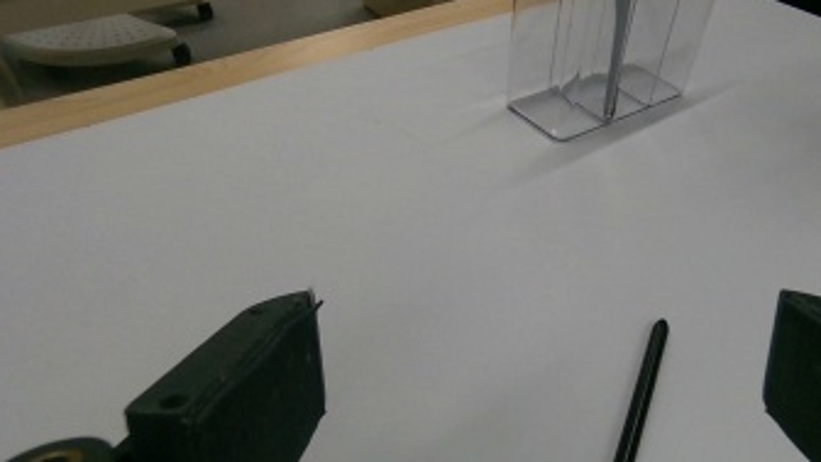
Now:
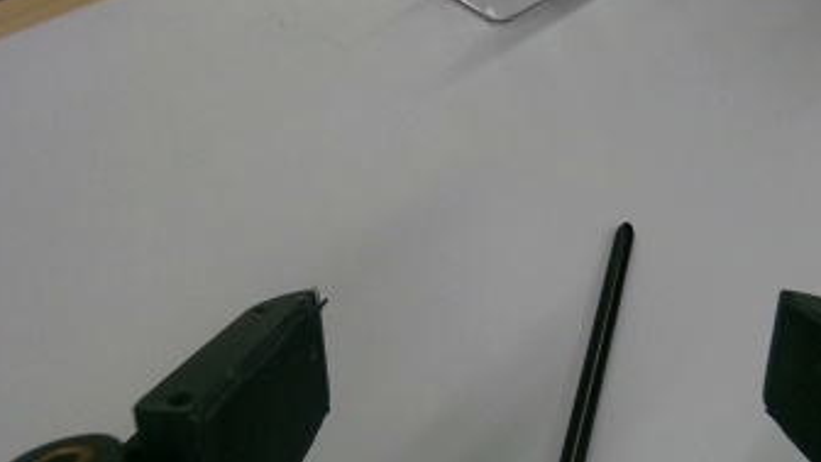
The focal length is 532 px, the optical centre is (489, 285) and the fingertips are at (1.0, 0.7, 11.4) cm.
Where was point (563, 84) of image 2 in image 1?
[611, 197]
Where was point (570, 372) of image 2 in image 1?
[606, 442]
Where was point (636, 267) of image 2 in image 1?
[669, 360]
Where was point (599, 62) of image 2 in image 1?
[643, 182]
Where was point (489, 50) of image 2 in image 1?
[550, 163]
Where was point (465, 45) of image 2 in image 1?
[529, 156]
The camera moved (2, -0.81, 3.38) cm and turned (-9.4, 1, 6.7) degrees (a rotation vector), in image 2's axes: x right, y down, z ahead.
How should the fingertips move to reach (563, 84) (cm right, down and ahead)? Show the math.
Match in image 1: (611, 197)
Lens distortion: small
Without the rotation = (611, 197) rotated by (9.4, -1, -6.7) degrees = (590, 91)
Parallax in x = 590 - 563 = 27 px
Pixels from centre = 590 - 489 = 101 px
Depth = (focal length * move right - pixels from centre * move ahead) / parallax = (532 * 2 - 101 * 3.38) / 27 = (1064 - 341.38) / 27 = 722.62 / 27 = 26.8 cm
Right of the camera = (x - centre x) * depth / focal length = (563 - 489) * 26.8 / 532 = 3.7 cm
Down from the camera = (y - centre y) * depth / focal length = (84 - 285) * 26.8 / 532 = -10.1 cm
Offset = (right, down, depth) - fingertips = (3.7, -10.1, 26.8) - (1.0, 0.7, 11.4) = (2.7, -10.8, 15.4) cm
Would the fingertips close on that exact spot? no
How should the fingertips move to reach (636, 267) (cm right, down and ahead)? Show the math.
Match in image 1: (669, 360)
Lens distortion: small
Without the rotation = (669, 360) rotated by (9.4, -1, -6.7) degrees = (660, 252)
Parallax in x = 660 - 636 = 24 px
Pixels from centre = 660 - 489 = 171 px
Depth = (focal length * move right - pixels from centre * move ahead) / parallax = (532 * 2 - 171 * 3.38) / 24 = (1064 - 577.98) / 24 = 486.02 / 24 = 20.3 cm
Right of the camera = (x - centre x) * depth / focal length = (636 - 489) * 20.3 / 532 = 5.6 cm
Down from the camera = (y - centre y) * depth / focal length = (267 - 285) * 20.3 / 532 = -0.7 cm
Offset = (right, down, depth) - fingertips = (5.6, -0.7, 20.3) - (1.0, 0.7, 11.4) = (4.6, -1.4, 8.9) cm
Would the fingertips close on that exact spot? no
